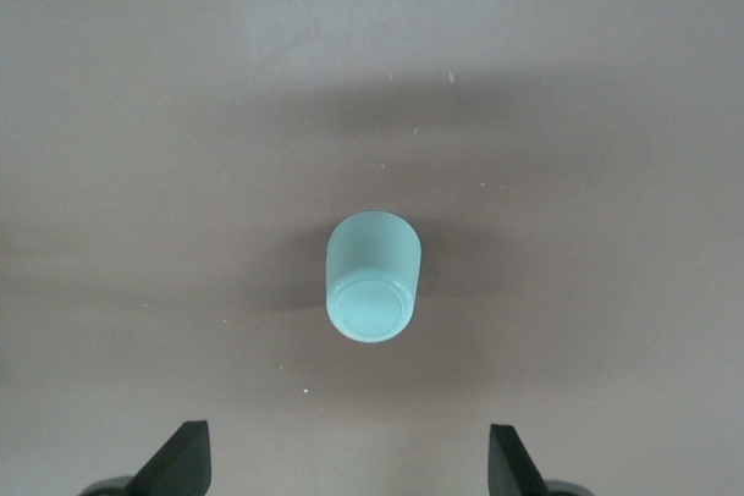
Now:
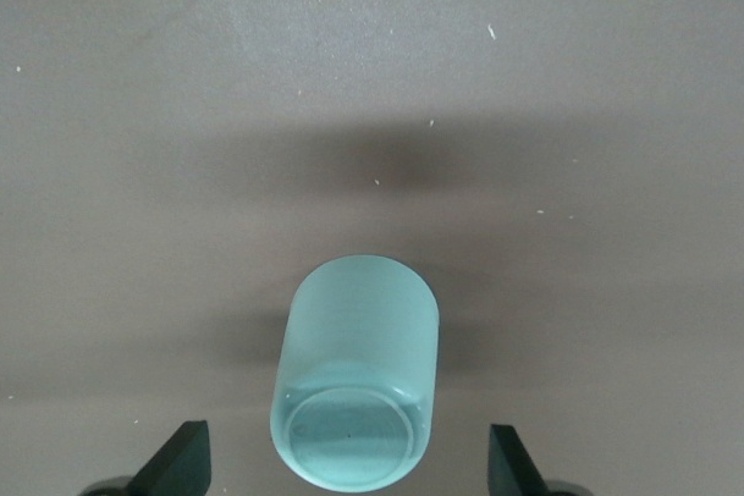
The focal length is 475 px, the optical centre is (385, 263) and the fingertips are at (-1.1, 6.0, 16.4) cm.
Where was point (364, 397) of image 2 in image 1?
[378, 286]
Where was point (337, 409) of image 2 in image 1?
[363, 293]
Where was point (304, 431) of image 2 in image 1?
[345, 306]
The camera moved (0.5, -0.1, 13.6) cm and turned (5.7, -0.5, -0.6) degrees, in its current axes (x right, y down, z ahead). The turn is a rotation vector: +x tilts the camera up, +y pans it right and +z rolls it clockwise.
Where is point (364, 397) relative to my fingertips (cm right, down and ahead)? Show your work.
Match in image 1: (378, 286)
Lens distortion: small
With the camera's turn undone = (378, 286) rotated by (-5.7, 0.5, 0.6) degrees = (382, 334)
Parallax in y = 334 − 397 = -63 px
Pixels from centre = 334 − 263 = 71 px
Depth = (focal length × move down − pixels from centre × move ahead) ÷ parallax = (475 × (-0.1) − 71 × 13.6) ÷ (-63) = (-47.5 − 965.6) ÷ (-63) = -1013.1 ÷ (-63) = 16.1 cm
Right of the camera = (x − centre x) × depth ÷ focal length = (364 − 385) × 16.1 ÷ 475 = -0.7 cm
Down from the camera = (y − centre y) × depth ÷ focal length = (397 − 263) × 16.1 ÷ 475 = 4.5 cm
Offset = (right, down, depth) − fingertips = (-0.7, 4.5, 16.1) − (-1.1, 6.0, 16.4) = (0.4, -1.5, -0.3) cm
Between the fingers? maybe
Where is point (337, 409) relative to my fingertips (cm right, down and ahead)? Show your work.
Match in image 1: (363, 293)
Lens distortion: small
With the camera's turn undone = (363, 293) rotated by (-5.7, 0.5, 0.6) degrees = (366, 341)
Parallax in y = 341 − 409 = -68 px
Pixels from centre = 341 − 263 = 78 px
Depth = (focal length × move down − pixels from centre × move ahead) ÷ parallax = (475 × (-0.1) − 78 × 13.6) ÷ (-68) = (-47.5 − 1060.8) ÷ (-68) = -1108.3 ÷ (-68) = 16.3 cm
Right of the camera = (x − centre x) × depth ÷ focal length = (337 − 385) × 16.3 ÷ 475 = -1.6 cm
Down from the camera = (y − centre y) × depth ÷ focal length = (409 − 263) × 16.3 ÷ 475 = 5.0 cm
Offset = (right, down, depth) − fingertips = (-1.6, 5.0, 16.3) − (-1.1, 6.0, 16.4) = (-0.5, -1.0, -0.1) cm
Between the fingers? yes
